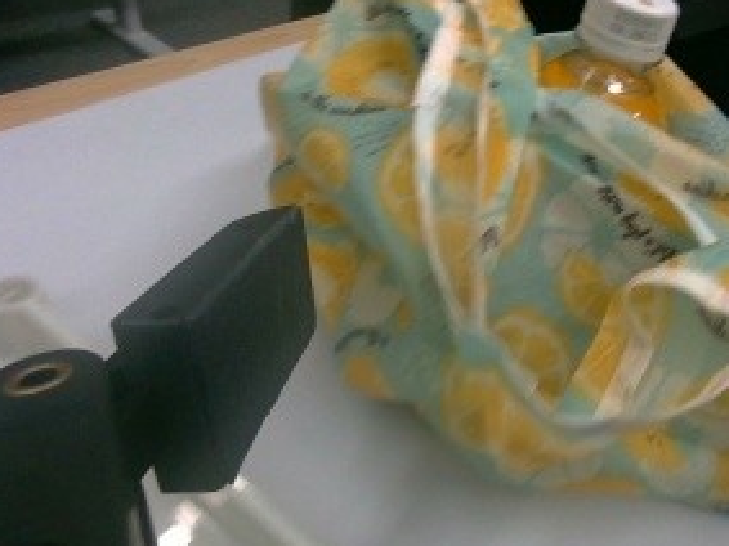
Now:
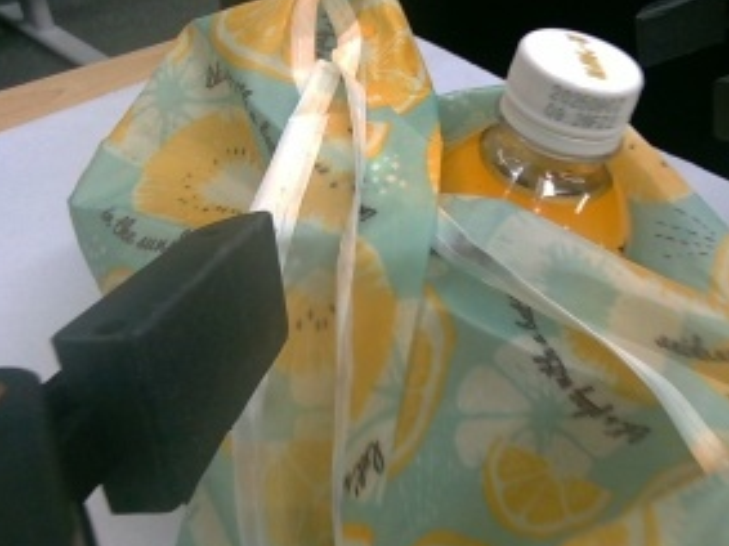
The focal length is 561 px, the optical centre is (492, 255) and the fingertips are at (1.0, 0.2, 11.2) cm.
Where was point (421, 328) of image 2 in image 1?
[524, 160]
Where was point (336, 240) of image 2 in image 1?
[474, 98]
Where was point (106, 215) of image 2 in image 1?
[304, 95]
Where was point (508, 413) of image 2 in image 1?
[577, 231]
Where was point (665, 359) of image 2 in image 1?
[689, 197]
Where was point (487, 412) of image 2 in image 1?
[563, 228]
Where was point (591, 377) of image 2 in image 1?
[636, 206]
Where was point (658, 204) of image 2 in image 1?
[688, 116]
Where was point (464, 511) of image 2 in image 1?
[544, 298]
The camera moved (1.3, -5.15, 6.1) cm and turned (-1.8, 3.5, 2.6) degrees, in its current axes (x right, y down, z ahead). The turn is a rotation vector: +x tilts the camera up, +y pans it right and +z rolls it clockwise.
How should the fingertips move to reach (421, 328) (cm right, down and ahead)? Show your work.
Match in image 1: (524, 160)
Lens distortion: small
Without the rotation = (524, 160) rotated by (1.8, -3.5, -2.6) degrees = (485, 141)
Disparity in y = 141 - 328 = -187 px
Pixels from centre = 141 - 255 = -114 px
Depth = (focal length * move down - pixels from centre * move ahead) / disparity = (561 * (-5.15) - (-114) * 6.1) / (-187) = (-2889.15 - (-695.4)) / (-187) = -2193.75 / (-187) = 11.7 cm
Right of the camera = (x - centre x) * depth / focal length = (421 - 492) * 11.7 / 561 = -1.5 cm
Down from the camera = (y - centre y) * depth / focal length = (328 - 255) * 11.7 / 561 = 1.5 cm
Offset = (right, down, depth) - fingertips = (-1.5, 1.5, 11.7) - (1.0, 0.2, 11.2) = (-2.5, 1.3, 0.5) cm
Between the fingers? maybe
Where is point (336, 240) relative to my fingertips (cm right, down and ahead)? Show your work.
Match in image 1: (474, 98)
Lens distortion: small
Without the rotation = (474, 98) rotated by (1.8, -3.5, -2.6) degrees = (432, 80)
Disparity in y = 80 - 240 = -160 px
Pixels from centre = 80 - 255 = -175 px
Depth = (focal length * move down - pixels from centre * move ahead) / disparity = (561 * (-5.15) - (-175) * 6.1) / (-160) = (-2889.15 - (-1067.5)) / (-160) = -1821.65 / (-160) = 11.4 cm
Right of the camera = (x - centre x) * depth / focal length = (336 - 492) * 11.4 / 561 = -3.2 cm
Down from the camera = (y - centre y) * depth / focal length = (240 - 255) * 11.4 / 561 = -0.3 cm
Offset = (right, down, depth) - fingertips = (-3.2, -0.3, 11.4) - (1.0, 0.2, 11.2) = (-4.2, -0.5, 0.2) cm
Between the fingers? maybe
